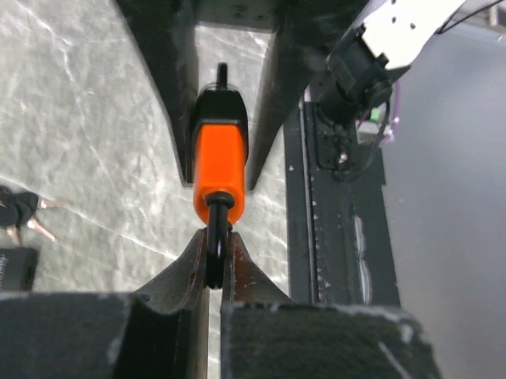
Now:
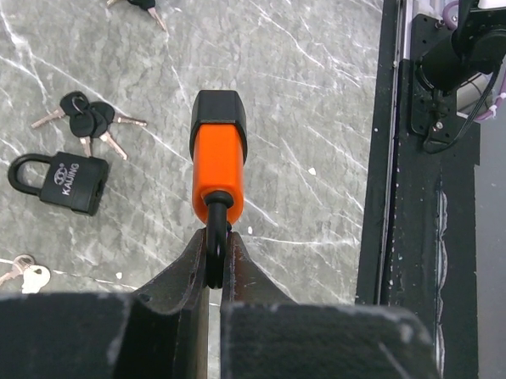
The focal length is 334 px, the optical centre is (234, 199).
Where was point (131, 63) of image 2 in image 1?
[50, 149]
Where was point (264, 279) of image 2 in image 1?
on the gripper
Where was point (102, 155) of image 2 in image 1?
[30, 241]
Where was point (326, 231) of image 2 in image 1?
hidden
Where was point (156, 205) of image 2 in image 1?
[89, 279]
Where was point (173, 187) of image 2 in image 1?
[103, 259]
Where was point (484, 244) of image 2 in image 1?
[401, 256]
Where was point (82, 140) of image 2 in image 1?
[9, 231]
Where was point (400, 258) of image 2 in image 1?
[327, 284]
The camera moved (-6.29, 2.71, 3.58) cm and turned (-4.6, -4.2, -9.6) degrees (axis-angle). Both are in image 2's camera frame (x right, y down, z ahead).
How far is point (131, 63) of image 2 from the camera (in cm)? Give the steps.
Match in image 1: (50, 149)
Lens distortion: small
Corrected for the turn = (50, 149) rotated by (4.6, 4.2, 9.6) degrees = (90, 96)
Parallax in x = 90 - 131 = -41 px
Pixels from centre = 90 - 234 = -144 px
Depth = (focal length * move right - pixels from centre * move ahead) / parallax = (334 * (-6.29) - (-144) * 3.58) / (-41) = (-2100.86 - (-515.52)) / (-41) = -1585.34 / (-41) = 38.7 cm
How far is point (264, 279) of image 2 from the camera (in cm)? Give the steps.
Match in image 1: it moves with the camera, so can't triangulate
Depth: about 9.1 cm
